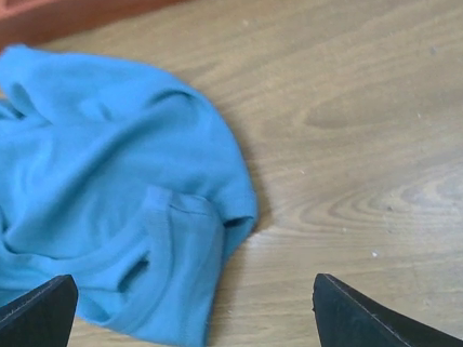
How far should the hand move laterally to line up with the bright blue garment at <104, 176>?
About 3.0 in to the left.
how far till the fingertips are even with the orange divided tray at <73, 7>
12.0 in more.
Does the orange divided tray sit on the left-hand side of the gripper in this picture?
yes
